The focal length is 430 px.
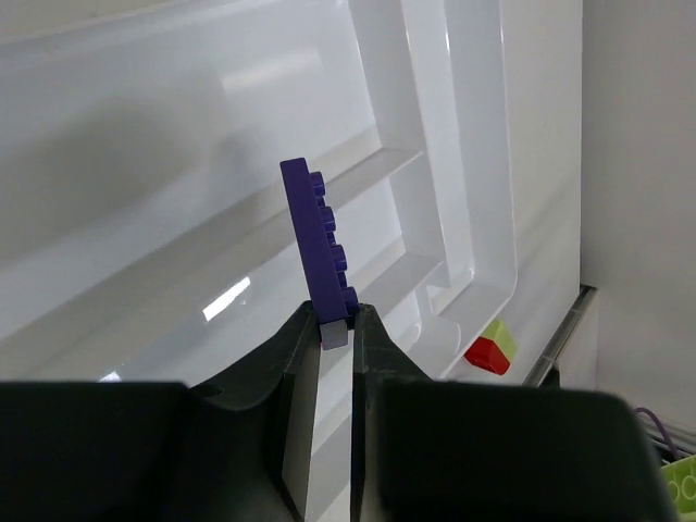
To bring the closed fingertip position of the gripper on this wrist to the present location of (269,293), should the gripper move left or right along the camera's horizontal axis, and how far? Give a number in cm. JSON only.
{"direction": "left", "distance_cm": 3.7}

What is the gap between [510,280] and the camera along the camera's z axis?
38.2cm

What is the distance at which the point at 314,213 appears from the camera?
0.478 feet

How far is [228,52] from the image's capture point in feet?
0.63

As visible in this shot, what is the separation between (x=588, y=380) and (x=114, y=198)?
0.90 meters

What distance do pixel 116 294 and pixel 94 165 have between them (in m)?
0.05

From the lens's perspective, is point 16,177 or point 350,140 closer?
point 16,177

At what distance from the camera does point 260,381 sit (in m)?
0.08

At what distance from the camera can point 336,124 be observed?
0.25m

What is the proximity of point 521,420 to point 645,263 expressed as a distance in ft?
2.54

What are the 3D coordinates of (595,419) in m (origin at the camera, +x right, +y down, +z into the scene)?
(0.019, 0.012, 0.032)

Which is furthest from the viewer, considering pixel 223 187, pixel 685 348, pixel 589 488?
pixel 685 348

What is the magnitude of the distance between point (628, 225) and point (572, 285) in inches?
4.86

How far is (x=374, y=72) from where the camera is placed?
0.25 meters

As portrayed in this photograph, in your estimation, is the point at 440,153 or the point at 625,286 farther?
the point at 625,286

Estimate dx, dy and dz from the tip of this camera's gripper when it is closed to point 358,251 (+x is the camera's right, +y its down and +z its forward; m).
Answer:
(0.013, -0.025, 0.132)

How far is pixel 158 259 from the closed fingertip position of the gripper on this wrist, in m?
0.09

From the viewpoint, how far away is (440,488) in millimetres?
29

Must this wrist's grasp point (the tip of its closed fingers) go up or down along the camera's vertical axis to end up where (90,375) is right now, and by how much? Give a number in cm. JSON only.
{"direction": "down", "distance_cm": 3.0}

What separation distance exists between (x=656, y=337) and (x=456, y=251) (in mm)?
566

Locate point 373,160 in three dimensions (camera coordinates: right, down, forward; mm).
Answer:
(16, -66, 270)

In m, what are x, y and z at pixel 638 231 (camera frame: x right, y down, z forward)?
(0.440, -0.051, 0.639)

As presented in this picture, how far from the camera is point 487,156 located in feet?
1.10

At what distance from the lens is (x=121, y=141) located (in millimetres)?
168

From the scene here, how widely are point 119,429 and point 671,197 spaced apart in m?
0.73

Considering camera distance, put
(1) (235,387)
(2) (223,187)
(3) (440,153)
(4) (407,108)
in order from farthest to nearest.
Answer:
(3) (440,153)
(4) (407,108)
(2) (223,187)
(1) (235,387)

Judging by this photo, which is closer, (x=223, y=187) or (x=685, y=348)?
(x=223, y=187)
